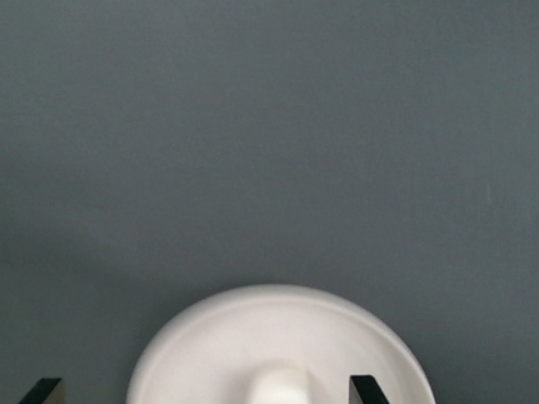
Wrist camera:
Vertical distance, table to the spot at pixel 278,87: 0.0cm.
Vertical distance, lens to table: 30.7cm.
